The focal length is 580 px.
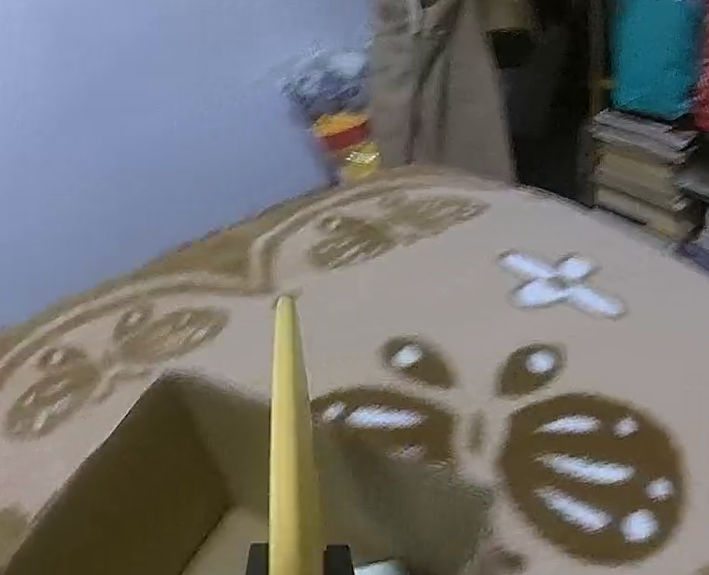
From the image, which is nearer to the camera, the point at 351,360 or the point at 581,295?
the point at 351,360

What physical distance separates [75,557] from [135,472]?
4.4 centimetres

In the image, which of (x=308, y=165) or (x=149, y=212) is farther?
(x=308, y=165)

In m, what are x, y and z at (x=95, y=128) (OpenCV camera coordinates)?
(-0.526, -0.359, 1.106)

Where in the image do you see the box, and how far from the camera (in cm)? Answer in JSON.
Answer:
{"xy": [111, 504], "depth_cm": 20.7}

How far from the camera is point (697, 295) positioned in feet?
1.390

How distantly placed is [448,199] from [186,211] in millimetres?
844

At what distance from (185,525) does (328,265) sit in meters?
0.289

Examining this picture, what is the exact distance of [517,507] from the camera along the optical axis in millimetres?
279

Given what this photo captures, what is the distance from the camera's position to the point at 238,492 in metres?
0.279

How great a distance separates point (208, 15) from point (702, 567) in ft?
4.144

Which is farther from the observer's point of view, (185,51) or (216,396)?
(185,51)

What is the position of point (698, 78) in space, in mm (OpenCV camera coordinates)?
(581, -386, 818)

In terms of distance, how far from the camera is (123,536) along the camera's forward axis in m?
0.216

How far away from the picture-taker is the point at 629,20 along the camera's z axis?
0.854 meters

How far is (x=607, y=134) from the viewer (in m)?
1.041

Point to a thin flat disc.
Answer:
(292,448)

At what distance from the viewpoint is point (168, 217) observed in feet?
4.172

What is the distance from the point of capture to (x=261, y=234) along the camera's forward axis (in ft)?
1.914
